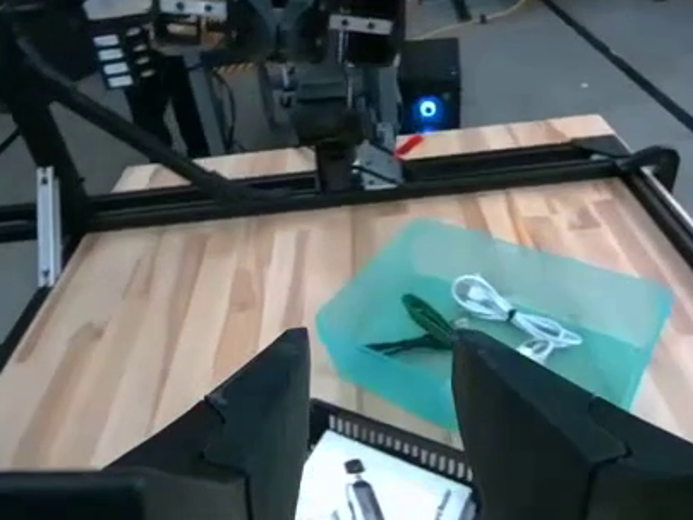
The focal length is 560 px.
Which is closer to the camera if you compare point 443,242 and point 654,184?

point 443,242

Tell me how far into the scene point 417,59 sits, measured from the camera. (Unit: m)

around 2.327 m

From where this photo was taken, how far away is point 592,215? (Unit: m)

around 0.672 m

